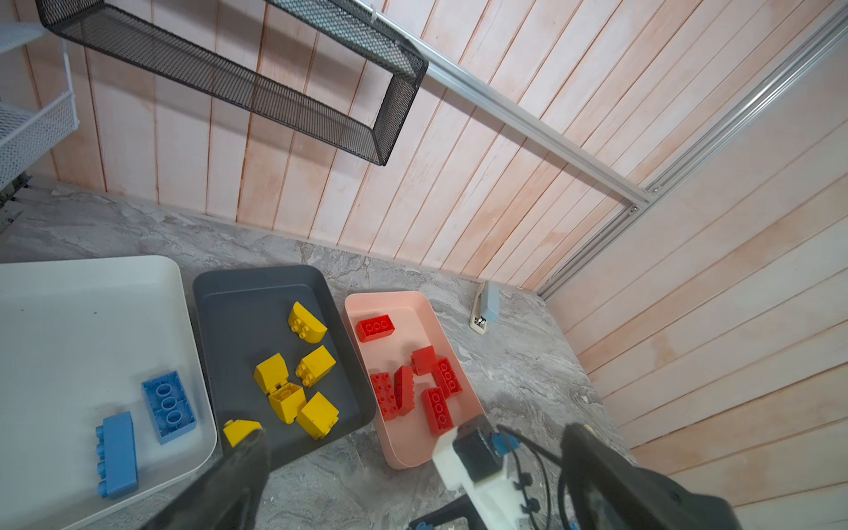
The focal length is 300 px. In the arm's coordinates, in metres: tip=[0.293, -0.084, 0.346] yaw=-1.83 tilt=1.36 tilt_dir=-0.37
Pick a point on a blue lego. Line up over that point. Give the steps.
Blue lego: pixel (169, 407)
Going straight down, the gripper lands: below the image
Error right in the image ≈ -0.144 m
Error up in the image ≈ 0.125 m
Image right, in the arm's axes = (cos(yaw), sin(yaw)) = (cos(-1.83), sin(-1.83)) = (-0.256, -0.967)
Image up, in the arm's axes = (-sin(yaw), cos(yaw)) = (0.967, -0.256)
Move = error right · image right + error up · image up = -0.144 · (-0.256, -0.967) + 0.125 · (0.967, -0.256) = (0.158, 0.107) m
New position = tip + move = (0.293, -0.084) + (0.158, 0.107) = (0.451, 0.023) m
Length of the move = √(0.158² + 0.107²) = 0.191 m
Lined up already (within 0.02 m)? 0.191 ≥ 0.02, so no
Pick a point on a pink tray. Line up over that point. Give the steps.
Pink tray: pixel (407, 440)
Going straight down, the gripper lands: below the image
Error right in the image ≈ 0.158 m
Error up in the image ≈ 0.149 m
Image right, in the arm's axes = (cos(yaw), sin(yaw)) = (cos(-1.83), sin(-1.83)) = (-0.256, -0.967)
Image up, in the arm's axes = (-sin(yaw), cos(yaw)) = (0.967, -0.256)
Move = error right · image right + error up · image up = 0.158 · (-0.256, -0.967) + 0.149 · (0.967, -0.256) = (0.104, -0.191) m
New position = tip + move = (0.293, -0.084) + (0.104, -0.191) = (0.397, -0.275) m
Length of the move = √(0.104² + (-0.191)²) = 0.217 m
Lined up already (within 0.02 m)? 0.217 ≥ 0.02, so no
